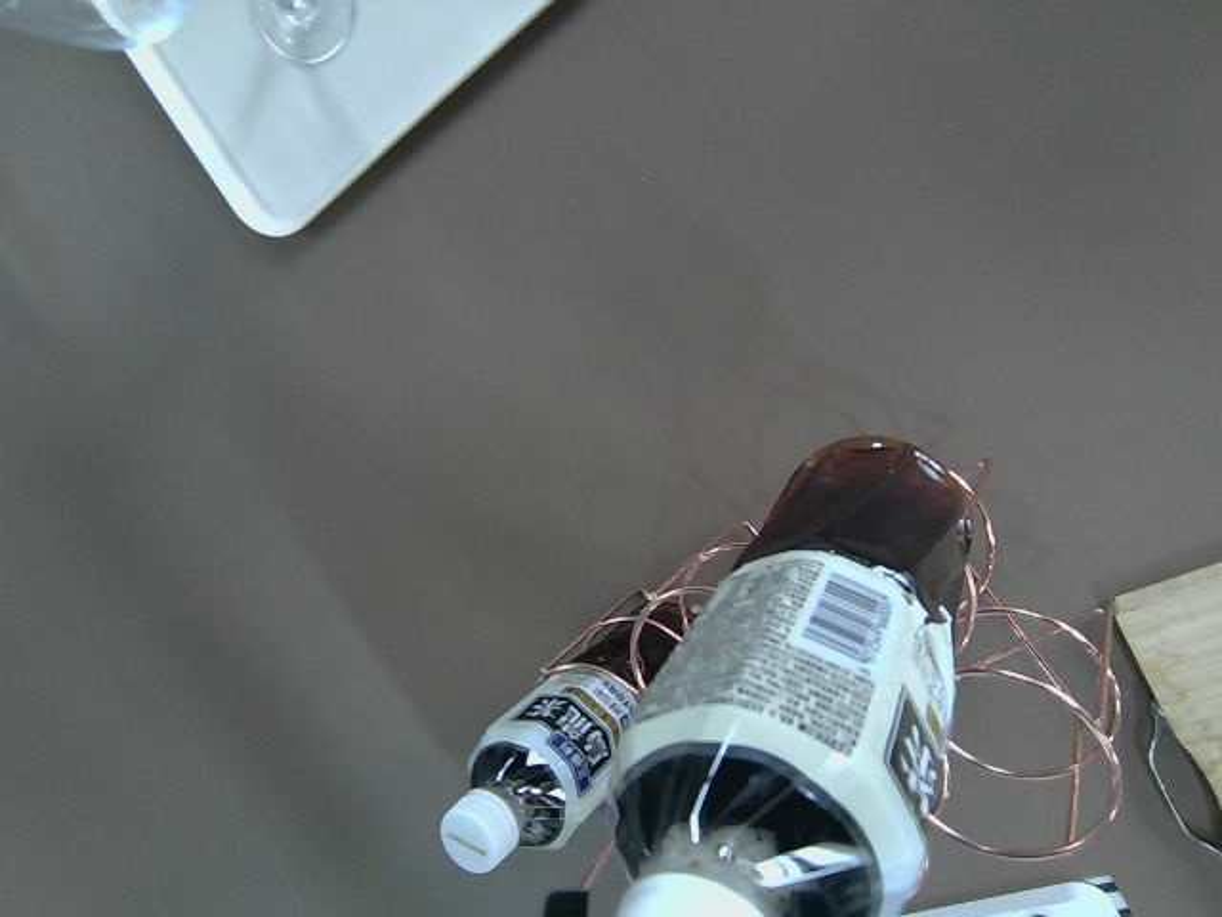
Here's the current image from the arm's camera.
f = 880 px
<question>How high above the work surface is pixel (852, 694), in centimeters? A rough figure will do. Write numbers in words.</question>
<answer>Thirty-one centimetres</answer>
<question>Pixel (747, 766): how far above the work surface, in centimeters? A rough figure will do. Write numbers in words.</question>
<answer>Thirty-three centimetres</answer>
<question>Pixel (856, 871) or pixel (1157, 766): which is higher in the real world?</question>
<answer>Pixel (856, 871)</answer>
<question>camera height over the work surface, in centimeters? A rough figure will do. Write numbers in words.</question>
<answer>Forty-six centimetres</answer>
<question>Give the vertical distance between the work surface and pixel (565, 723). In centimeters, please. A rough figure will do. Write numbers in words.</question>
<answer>Sixteen centimetres</answer>
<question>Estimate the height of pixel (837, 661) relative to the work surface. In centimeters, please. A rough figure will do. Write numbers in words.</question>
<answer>Thirty centimetres</answer>
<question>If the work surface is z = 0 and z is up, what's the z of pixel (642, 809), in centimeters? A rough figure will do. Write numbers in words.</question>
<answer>Thirty-three centimetres</answer>
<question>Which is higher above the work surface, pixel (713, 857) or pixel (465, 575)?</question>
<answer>Pixel (713, 857)</answer>
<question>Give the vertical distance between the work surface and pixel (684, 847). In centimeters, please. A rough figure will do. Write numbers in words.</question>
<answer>Thirty-four centimetres</answer>
